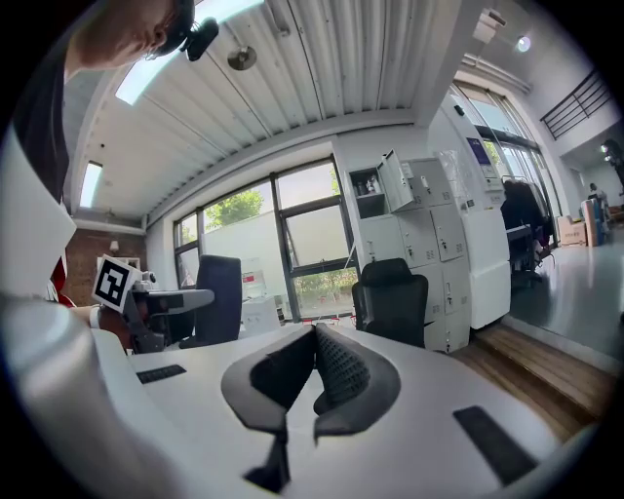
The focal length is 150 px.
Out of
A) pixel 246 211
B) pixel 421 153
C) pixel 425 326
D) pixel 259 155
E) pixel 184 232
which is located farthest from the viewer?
pixel 184 232

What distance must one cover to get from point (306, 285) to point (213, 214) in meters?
2.17

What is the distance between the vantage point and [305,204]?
1.97m

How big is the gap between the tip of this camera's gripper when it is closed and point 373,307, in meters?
1.04

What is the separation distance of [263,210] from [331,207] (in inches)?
40.37

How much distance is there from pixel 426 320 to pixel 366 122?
229.1 centimetres

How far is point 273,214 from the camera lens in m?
2.10

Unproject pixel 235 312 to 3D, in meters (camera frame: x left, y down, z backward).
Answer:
(0.138, 0.107, -0.233)

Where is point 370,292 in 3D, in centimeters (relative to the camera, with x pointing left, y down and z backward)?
(-42.1, 30.0, -101.7)

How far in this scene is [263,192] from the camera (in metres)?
2.18

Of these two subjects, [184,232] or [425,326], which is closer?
[425,326]

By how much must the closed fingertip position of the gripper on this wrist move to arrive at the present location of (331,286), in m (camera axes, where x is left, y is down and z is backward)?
(-0.246, 0.410, -1.849)

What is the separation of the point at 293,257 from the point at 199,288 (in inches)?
73.73

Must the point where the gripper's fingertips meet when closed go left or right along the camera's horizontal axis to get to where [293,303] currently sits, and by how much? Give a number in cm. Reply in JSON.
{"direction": "left", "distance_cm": 26.1}

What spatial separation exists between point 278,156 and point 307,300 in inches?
80.83

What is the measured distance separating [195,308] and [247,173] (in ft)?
7.69

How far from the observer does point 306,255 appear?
6.738 feet

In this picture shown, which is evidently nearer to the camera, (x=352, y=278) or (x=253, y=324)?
(x=253, y=324)

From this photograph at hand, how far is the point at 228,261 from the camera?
240 mm

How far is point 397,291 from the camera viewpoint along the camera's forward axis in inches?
35.97

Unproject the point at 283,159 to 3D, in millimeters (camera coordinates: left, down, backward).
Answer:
(423, -1302, -1857)

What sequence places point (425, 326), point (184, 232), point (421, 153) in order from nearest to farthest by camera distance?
point (425, 326)
point (421, 153)
point (184, 232)

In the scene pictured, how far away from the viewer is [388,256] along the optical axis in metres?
1.07

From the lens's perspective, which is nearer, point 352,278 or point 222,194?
point 352,278

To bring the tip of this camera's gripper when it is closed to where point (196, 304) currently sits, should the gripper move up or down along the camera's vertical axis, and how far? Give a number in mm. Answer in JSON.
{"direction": "down", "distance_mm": 28}

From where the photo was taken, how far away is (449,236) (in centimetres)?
95.4

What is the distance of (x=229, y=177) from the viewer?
1.97 metres
